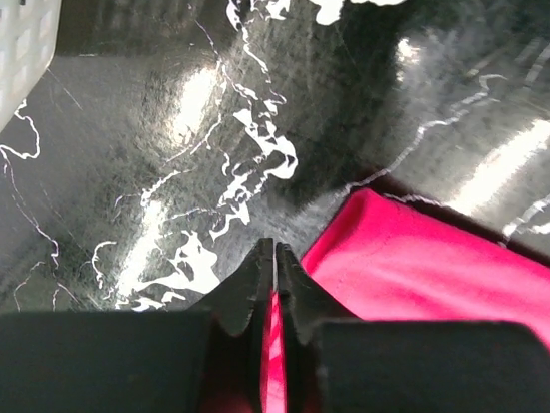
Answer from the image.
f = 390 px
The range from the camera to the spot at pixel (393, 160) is 0.138 m.
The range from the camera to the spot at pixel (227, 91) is 0.133 m.
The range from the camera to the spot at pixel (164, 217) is 0.173 m.
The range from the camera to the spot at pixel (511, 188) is 0.137 m.
